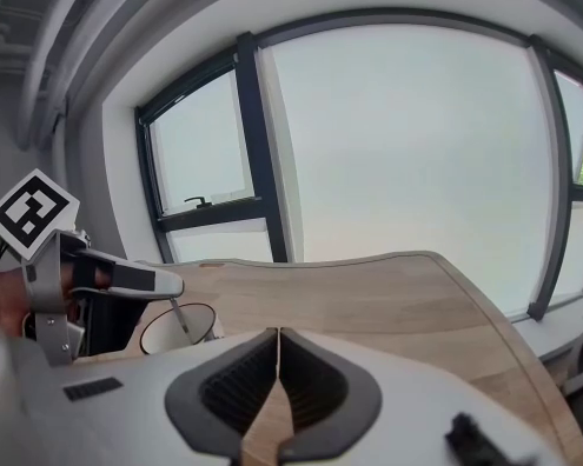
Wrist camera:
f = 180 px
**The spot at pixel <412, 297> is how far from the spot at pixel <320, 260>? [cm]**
64.5

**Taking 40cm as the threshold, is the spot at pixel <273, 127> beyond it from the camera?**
Yes.

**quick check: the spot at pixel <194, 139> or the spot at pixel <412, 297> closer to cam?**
spot at pixel <412, 297>

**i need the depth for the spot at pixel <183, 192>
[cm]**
103.2

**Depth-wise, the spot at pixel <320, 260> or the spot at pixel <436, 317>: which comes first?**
spot at pixel <436, 317>

